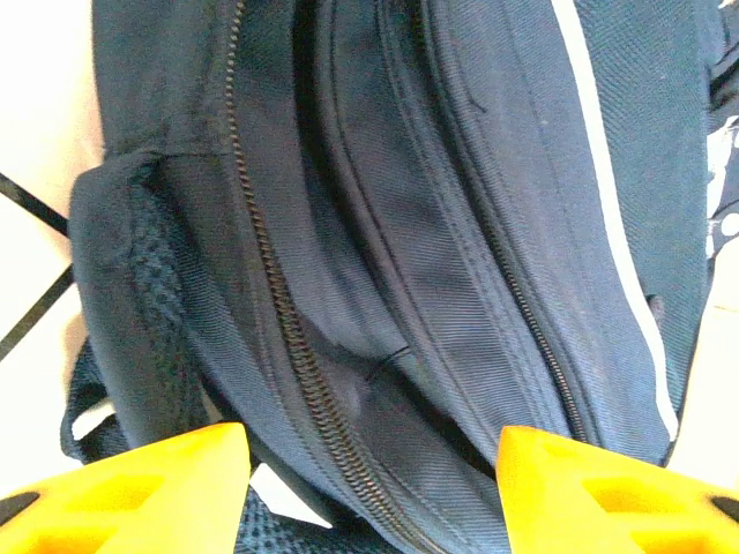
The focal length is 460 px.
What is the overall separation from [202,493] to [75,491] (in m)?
0.018

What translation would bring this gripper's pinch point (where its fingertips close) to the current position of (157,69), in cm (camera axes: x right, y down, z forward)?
(-4.6, -7.9, 0.3)

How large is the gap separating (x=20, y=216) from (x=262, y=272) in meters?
0.074

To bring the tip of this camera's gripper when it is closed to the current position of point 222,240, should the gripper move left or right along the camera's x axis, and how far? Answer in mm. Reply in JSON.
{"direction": "left", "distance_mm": 30}

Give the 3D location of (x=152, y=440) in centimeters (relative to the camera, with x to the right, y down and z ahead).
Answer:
(-4.1, 3.1, 8.7)

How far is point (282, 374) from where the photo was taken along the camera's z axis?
9.0 centimetres

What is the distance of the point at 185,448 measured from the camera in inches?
3.10

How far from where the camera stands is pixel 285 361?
0.089m

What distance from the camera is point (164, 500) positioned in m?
0.063

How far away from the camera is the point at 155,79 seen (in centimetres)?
9.6

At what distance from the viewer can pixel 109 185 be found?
8.8 cm

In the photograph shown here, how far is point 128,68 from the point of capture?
104mm

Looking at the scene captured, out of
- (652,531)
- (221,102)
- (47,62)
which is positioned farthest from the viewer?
(47,62)

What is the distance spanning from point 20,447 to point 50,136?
0.084m

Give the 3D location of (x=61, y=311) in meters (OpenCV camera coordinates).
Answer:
(-0.084, 0.009, 0.124)

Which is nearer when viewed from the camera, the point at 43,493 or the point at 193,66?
the point at 43,493

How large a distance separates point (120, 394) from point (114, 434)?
0.193ft

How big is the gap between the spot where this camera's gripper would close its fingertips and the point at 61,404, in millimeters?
96

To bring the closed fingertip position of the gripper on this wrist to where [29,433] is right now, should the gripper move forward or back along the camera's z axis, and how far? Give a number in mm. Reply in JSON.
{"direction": "forward", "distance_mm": 32}

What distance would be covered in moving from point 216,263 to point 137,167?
0.080ft

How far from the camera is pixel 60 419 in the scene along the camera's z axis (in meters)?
0.130

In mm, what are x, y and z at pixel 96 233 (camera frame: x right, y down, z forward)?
(-51, -9, 85)

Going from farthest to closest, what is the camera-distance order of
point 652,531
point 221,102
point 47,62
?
point 47,62
point 221,102
point 652,531

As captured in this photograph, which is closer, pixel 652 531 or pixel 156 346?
pixel 652 531

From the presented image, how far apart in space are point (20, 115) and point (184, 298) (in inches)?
2.54

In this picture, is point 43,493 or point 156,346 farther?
point 156,346

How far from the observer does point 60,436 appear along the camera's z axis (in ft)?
0.427
